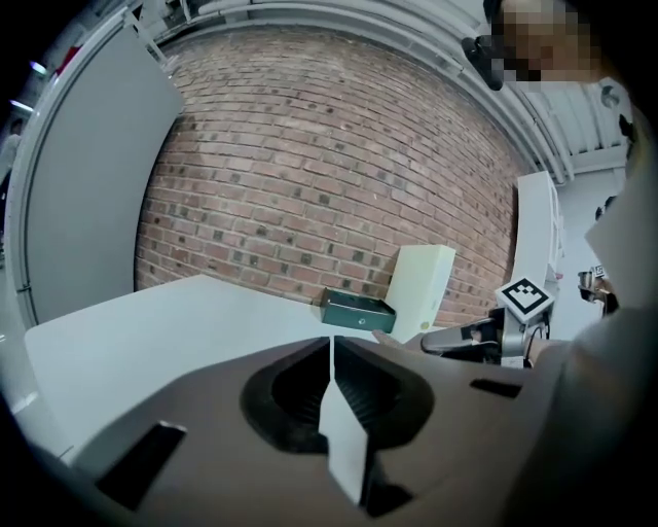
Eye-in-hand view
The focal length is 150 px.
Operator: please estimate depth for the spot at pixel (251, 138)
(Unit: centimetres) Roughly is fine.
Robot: Close to 50 centimetres.
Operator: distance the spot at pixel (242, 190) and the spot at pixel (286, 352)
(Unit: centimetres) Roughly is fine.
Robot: Close to 64 centimetres.
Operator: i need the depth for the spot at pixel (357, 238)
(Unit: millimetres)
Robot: It's roughly 598 millimetres from the lens.
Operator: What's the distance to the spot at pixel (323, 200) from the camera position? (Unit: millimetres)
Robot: About 565 millimetres from the camera.
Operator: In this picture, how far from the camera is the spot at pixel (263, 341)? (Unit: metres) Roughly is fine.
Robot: It's about 0.30 metres away.
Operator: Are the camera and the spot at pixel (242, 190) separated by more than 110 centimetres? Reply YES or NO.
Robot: NO.
